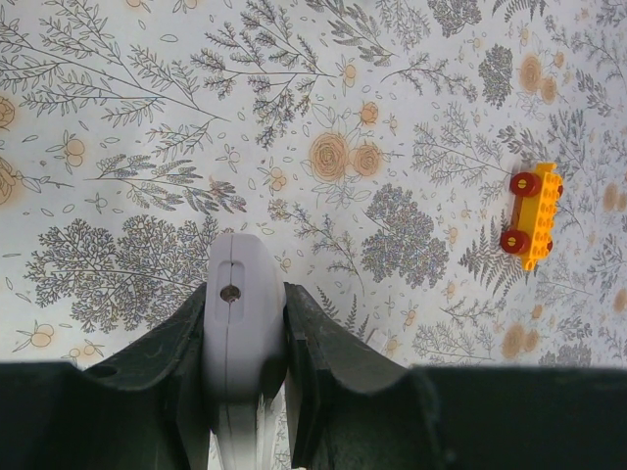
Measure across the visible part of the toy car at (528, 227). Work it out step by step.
Actual span ≈ 12.0 cm
Edge pixels: (522, 269), (540, 162)
Span in the image = √((540 - 522)² + (269 - 162)²) = 109 px
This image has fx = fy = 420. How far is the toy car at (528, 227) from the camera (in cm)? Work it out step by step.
Distance = focal length · actual span / span in the image = 420 · 12.0 / 109 = 46.2 cm
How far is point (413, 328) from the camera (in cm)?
42.5
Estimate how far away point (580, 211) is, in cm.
55.2
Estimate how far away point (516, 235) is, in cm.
46.0
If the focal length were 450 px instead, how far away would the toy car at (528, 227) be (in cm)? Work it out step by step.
Distance = focal length · actual span / span in the image = 450 · 12.0 / 109 = 49.5 cm
